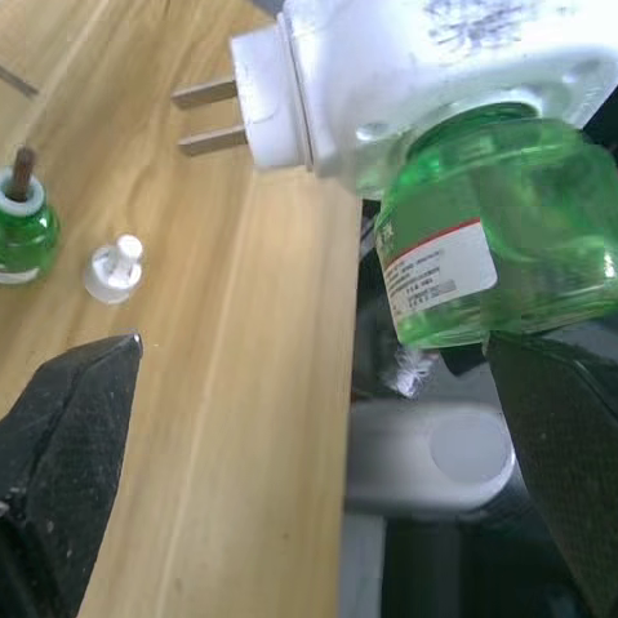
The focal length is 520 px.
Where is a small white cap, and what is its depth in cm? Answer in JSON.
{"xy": [115, 269], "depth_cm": 26.5}
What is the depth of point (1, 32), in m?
0.320
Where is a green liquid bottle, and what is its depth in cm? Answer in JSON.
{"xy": [506, 231], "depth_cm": 8.9}
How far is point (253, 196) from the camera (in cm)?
37.0
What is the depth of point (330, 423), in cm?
31.5
